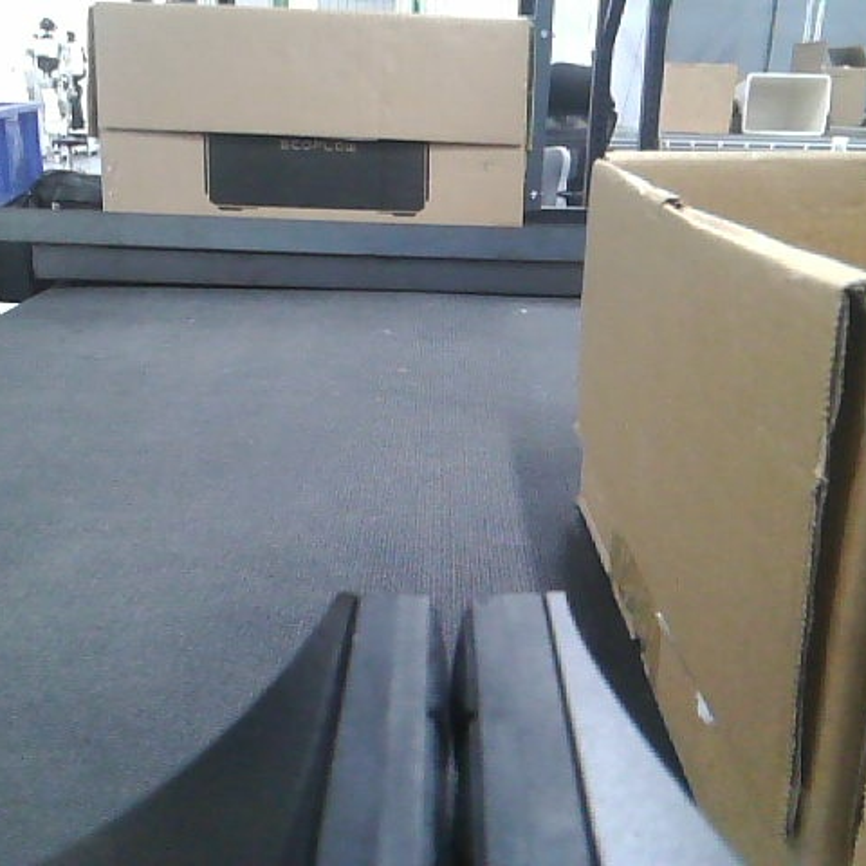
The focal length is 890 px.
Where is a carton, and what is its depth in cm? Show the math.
Pixel: (248, 112)
Edges: (94, 105), (525, 123)
Apparent span = sqrt((525 - 94)**2 + (123 - 105)**2) = 431 px
Physical span ~ 46.8 cm
Depth = focal length * physical span / apparent span = 890 * 46.8 / 431 = 96.6 cm
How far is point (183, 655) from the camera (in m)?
0.383
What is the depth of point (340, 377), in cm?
73.9
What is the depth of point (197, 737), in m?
0.337
